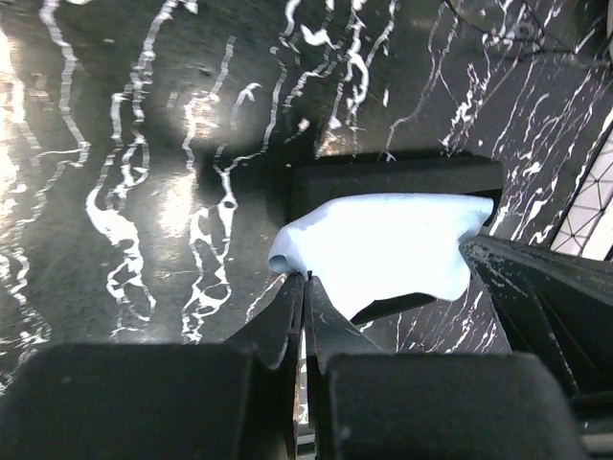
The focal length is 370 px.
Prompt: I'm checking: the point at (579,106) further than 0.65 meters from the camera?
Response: no

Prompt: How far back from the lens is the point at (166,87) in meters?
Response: The range from the camera to the point at (166,87) is 0.185 meters.

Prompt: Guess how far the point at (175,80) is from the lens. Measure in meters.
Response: The point at (175,80) has a depth from the camera of 0.186 meters.

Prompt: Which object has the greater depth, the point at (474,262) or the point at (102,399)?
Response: Ranking the point at (474,262) and the point at (102,399) by depth, the farther comes out as the point at (474,262).

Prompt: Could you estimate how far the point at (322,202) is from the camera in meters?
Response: The z-distance from the camera to the point at (322,202) is 0.220 meters.

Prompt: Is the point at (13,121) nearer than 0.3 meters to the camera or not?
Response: yes

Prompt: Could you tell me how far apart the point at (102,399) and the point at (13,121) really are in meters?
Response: Straight-line distance, the point at (102,399) to the point at (13,121): 0.187 meters.

